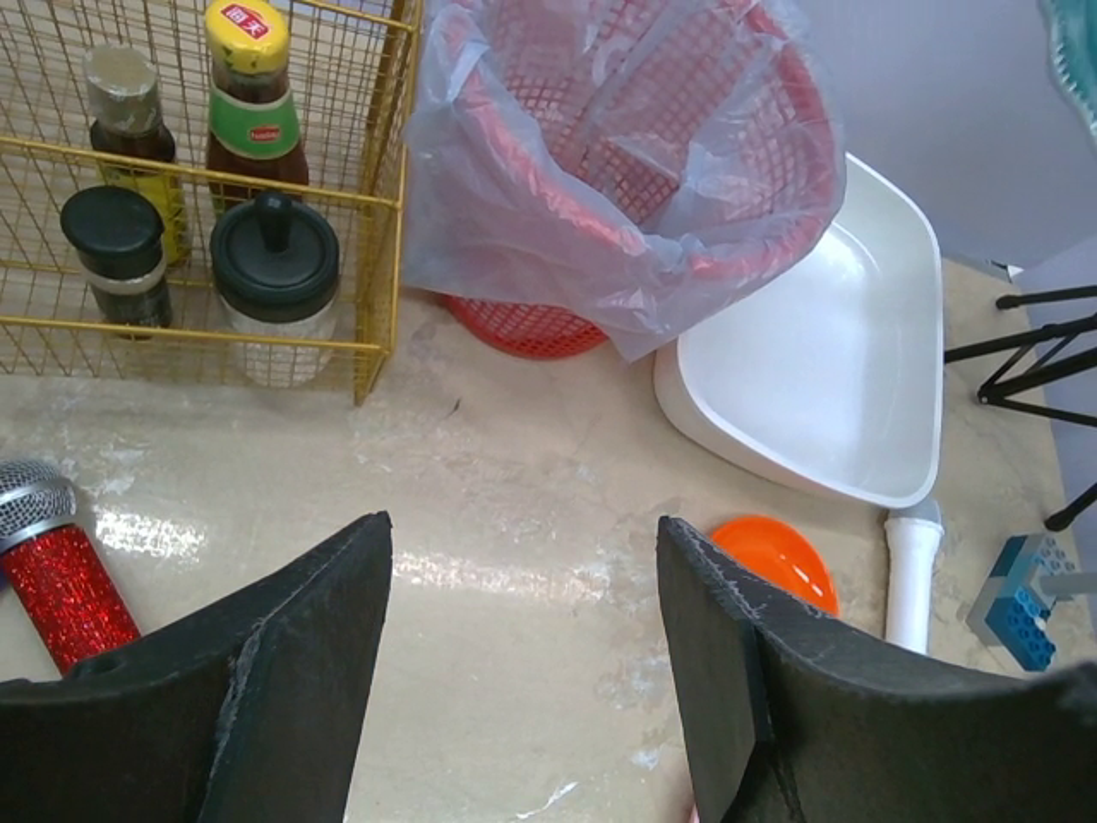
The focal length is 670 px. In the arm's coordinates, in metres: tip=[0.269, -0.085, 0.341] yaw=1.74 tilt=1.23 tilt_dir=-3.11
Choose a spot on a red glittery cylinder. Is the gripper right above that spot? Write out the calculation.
Red glittery cylinder: at (59, 578)
Going straight down, the gripper lands at: (351, 618)
Offset right in the picture ≈ -0.156 m
Offset up in the picture ≈ 0.012 m
Picture right, in the arm's axes = (cos(yaw), sin(yaw)) = (cos(1.74), sin(1.74)) = (-0.168, 0.986)
Picture up, in the arm's axes = (-sin(yaw), cos(yaw)) = (-0.986, -0.168)
Move = offset right × picture right + offset up × picture up = -0.156 × (-0.168, 0.986) + 0.012 × (-0.986, -0.168) = (0.014, -0.156) m
New position = tip + move = (0.269, -0.085) + (0.014, -0.156) = (0.283, -0.241) m
Length of the move = √(0.014² + (-0.156)²) = 0.157 m
Lined up (within 0.02 m)? 0.157 ≥ 0.02, so no
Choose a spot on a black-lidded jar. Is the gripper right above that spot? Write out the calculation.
Black-lidded jar: at (112, 227)
Going straight down, the gripper lands at: (351, 618)
Offset right in the picture ≈ -0.147 m
Offset up in the picture ≈ 0.169 m
Picture right, in the arm's axes = (cos(yaw), sin(yaw)) = (cos(1.74), sin(1.74)) = (-0.168, 0.986)
Picture up, in the arm's axes = (-sin(yaw), cos(yaw)) = (-0.986, -0.168)
Move = offset right × picture right + offset up × picture up = -0.147 × (-0.168, 0.986) + 0.169 × (-0.986, -0.168) = (-0.142, -0.173) m
New position = tip + move = (0.269, -0.085) + (-0.142, -0.173) = (0.127, -0.258) m
Length of the move = √((-0.142)² + (-0.173)²) = 0.224 m
Lined up (within 0.02 m)? 0.224 ≥ 0.02, so no
